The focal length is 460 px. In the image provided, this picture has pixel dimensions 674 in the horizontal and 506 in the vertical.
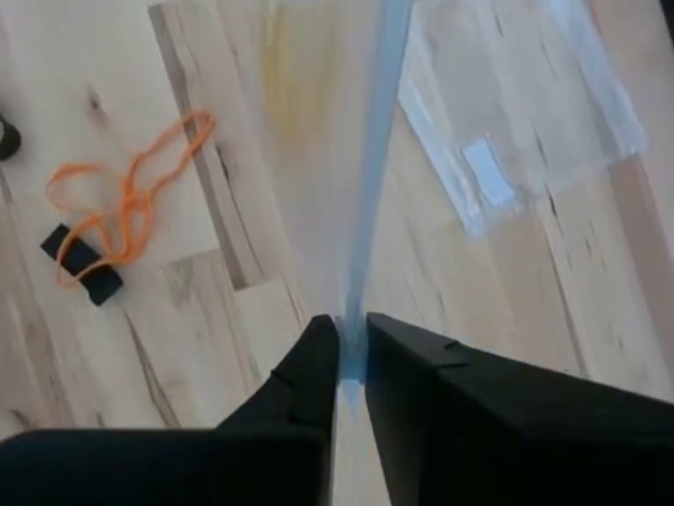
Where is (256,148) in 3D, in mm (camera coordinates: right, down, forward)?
(-54, -69, 296)

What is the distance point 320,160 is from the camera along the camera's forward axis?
0.995 ft

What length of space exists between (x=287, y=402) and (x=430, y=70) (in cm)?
30.4

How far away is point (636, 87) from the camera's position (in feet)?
1.144

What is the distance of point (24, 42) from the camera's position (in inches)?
10.63

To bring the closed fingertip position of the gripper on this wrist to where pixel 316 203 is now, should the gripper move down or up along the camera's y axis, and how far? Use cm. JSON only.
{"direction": "up", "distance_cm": 5.2}

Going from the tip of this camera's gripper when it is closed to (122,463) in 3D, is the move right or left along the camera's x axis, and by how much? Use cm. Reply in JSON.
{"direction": "left", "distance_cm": 1.7}

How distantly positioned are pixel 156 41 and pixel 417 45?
6.92 inches

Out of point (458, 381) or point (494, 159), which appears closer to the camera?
point (458, 381)

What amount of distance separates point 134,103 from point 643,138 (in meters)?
0.359

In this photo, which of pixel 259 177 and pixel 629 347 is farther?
pixel 629 347

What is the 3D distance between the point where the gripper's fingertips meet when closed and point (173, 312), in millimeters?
204

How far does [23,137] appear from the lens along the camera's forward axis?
268mm

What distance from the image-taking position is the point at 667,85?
353 millimetres

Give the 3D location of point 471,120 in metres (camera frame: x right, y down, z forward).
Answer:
(0.092, -0.092, 0.324)

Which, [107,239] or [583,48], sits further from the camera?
[583,48]

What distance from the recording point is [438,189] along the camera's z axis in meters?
0.318

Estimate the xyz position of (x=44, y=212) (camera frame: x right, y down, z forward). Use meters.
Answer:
(-0.185, -0.025, 0.269)

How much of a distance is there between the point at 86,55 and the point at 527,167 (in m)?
0.306

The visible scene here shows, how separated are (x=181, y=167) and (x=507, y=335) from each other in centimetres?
24.8

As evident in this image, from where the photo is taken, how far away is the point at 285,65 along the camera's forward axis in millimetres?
301

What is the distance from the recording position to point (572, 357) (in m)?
0.332

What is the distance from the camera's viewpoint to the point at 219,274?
0.947ft

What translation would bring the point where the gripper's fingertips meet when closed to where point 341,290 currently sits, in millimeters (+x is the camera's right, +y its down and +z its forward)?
(2, 6, 194)

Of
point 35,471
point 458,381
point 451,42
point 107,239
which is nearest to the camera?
point 35,471

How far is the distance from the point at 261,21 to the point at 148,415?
0.267 m

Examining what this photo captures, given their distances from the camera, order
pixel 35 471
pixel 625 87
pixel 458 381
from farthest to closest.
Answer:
pixel 625 87 > pixel 458 381 > pixel 35 471
